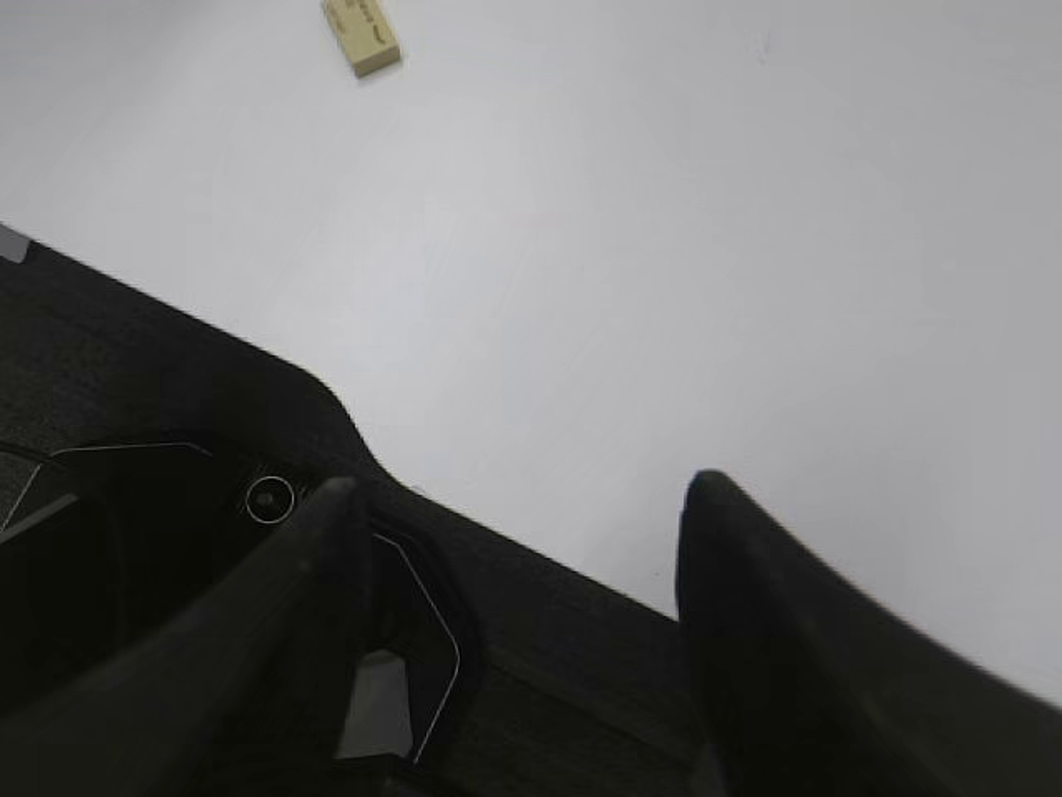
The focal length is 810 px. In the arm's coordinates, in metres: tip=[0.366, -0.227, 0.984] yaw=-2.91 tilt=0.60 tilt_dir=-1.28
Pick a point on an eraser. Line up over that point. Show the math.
Eraser: pixel (362, 32)
Where the gripper would land: (538, 518)
Error right in the picture ≈ -0.071 m
Error up in the picture ≈ 0.197 m
Picture right, in the arm's axes = (cos(yaw), sin(yaw)) = (cos(-2.91), sin(-2.91)) = (-0.973, -0.230)
Picture up, in the arm's axes = (-sin(yaw), cos(yaw)) = (0.230, -0.973)
Move = error right · picture right + error up · picture up = -0.071 · (-0.973, -0.230) + 0.197 · (0.230, -0.973) = (0.114, -0.175) m
New position = tip + move = (0.366, -0.227) + (0.114, -0.175) = (0.480, -0.402) m
Distance to move = √(0.114² + (-0.175)²) = 0.209 m
Lined up to begin with (within 0.02 m)? 0.209 ≥ 0.02, so no
